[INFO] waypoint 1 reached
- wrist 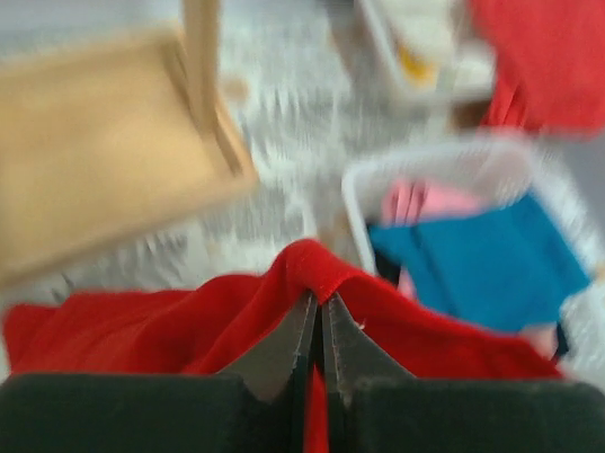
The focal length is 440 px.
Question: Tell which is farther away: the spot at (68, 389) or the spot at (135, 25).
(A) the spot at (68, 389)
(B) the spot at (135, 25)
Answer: B

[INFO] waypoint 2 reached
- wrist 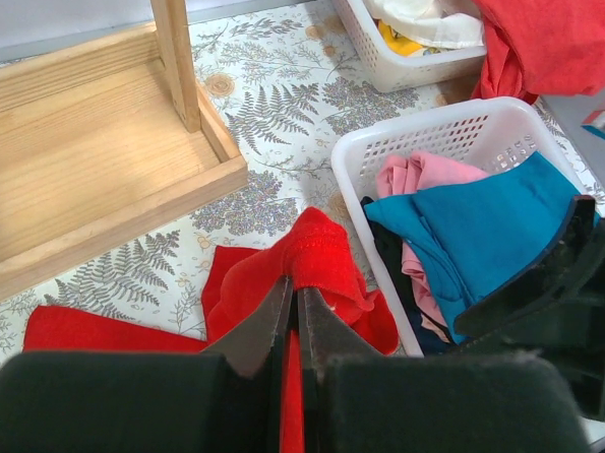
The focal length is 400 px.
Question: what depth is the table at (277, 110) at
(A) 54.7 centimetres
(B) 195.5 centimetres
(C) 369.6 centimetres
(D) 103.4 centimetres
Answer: A

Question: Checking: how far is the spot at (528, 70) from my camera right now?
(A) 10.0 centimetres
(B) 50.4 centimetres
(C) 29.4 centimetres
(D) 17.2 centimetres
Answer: B

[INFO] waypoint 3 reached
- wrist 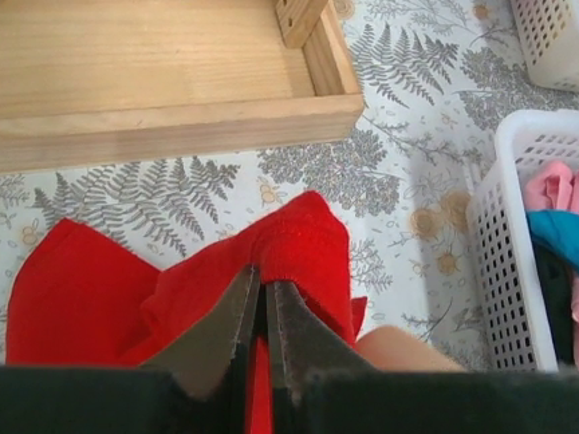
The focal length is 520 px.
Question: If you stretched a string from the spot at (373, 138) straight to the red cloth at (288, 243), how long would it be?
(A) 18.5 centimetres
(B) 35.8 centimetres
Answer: B

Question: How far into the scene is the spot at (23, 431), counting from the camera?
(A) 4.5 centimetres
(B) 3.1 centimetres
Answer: B

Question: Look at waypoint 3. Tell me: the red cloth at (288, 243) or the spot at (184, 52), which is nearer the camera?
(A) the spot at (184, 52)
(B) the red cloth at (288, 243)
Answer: B

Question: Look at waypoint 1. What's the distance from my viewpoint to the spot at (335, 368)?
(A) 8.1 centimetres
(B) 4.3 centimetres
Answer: A

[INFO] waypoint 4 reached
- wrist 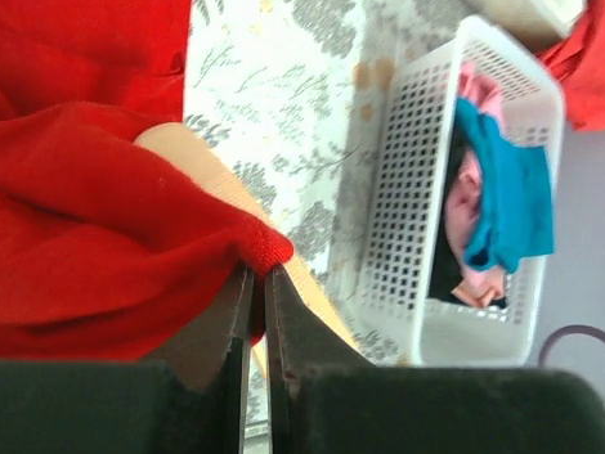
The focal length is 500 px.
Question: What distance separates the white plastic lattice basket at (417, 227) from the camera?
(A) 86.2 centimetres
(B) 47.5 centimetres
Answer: B

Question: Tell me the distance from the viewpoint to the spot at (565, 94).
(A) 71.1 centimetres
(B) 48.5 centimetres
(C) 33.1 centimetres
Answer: A

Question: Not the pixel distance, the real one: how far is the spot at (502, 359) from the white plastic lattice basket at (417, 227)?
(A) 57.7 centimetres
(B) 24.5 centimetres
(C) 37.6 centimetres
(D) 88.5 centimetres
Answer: B

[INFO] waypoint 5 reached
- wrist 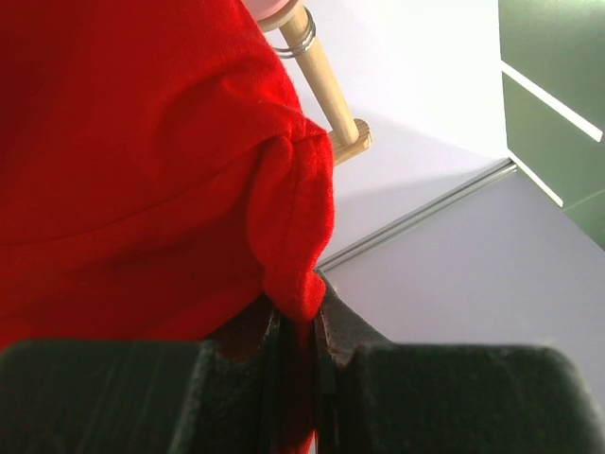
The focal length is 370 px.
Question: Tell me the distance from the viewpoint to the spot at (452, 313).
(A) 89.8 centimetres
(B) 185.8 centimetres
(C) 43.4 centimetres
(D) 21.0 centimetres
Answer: A

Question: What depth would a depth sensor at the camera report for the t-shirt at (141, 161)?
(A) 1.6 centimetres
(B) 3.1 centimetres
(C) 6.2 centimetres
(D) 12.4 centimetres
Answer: D

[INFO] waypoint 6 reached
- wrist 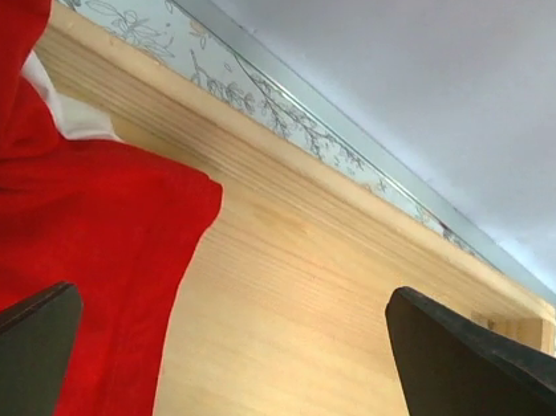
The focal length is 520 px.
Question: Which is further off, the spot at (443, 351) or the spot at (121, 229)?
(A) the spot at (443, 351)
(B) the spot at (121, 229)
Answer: B

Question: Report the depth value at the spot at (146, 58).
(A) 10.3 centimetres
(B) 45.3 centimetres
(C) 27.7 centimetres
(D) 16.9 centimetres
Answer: C

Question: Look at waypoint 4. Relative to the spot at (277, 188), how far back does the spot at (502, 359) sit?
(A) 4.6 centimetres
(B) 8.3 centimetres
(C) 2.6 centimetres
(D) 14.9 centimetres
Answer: D

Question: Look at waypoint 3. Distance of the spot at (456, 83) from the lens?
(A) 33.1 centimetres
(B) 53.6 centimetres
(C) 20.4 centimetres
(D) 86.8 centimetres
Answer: B

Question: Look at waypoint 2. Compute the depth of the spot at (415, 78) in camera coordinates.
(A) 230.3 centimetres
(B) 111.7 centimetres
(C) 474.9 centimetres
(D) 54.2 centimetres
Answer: D

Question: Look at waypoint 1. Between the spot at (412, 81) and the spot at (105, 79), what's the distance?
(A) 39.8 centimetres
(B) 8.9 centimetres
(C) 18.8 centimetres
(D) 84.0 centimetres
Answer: A

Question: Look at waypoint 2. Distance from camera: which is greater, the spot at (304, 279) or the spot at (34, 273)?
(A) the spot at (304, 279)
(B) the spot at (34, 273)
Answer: B

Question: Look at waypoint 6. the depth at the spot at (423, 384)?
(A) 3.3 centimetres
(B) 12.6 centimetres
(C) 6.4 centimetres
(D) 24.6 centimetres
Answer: B

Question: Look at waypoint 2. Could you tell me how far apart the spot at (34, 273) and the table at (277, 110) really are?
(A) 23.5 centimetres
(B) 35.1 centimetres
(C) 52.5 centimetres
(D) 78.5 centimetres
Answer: B

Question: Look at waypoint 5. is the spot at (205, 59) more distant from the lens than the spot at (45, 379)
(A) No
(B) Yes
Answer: B

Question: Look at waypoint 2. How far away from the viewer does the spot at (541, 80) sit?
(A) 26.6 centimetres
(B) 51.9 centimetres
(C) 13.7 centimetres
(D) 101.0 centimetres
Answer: B

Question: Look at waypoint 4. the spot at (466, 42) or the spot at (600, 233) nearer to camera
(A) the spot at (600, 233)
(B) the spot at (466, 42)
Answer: B

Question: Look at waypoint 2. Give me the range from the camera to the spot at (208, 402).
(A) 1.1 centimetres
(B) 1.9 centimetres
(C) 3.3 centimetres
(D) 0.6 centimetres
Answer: C

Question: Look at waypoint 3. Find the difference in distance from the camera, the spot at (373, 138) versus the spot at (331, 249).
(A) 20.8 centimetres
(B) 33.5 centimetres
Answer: B

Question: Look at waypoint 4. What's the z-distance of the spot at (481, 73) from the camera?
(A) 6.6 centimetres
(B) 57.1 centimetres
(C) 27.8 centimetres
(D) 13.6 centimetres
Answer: B

